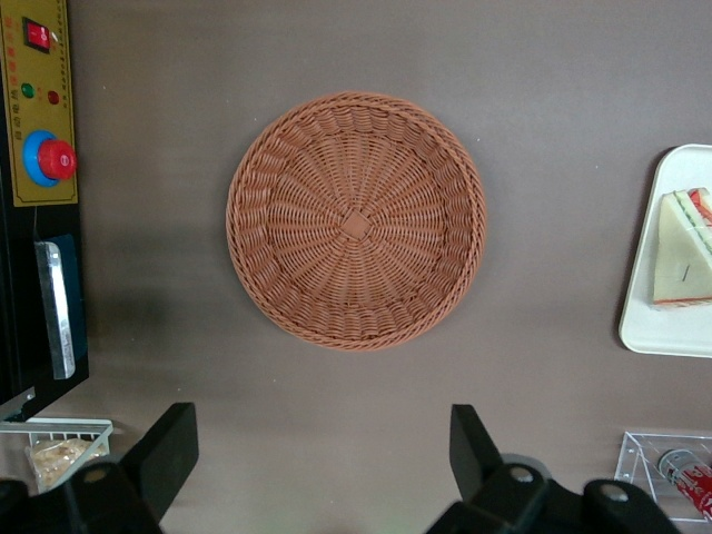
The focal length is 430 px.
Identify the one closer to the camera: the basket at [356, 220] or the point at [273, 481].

the basket at [356, 220]

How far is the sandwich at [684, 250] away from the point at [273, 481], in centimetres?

62.0 centimetres

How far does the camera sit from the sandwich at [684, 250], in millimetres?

498 millimetres

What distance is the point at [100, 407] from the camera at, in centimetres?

60.9 centimetres

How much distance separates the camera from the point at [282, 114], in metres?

0.511 metres

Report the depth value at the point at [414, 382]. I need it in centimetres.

59.1 centimetres

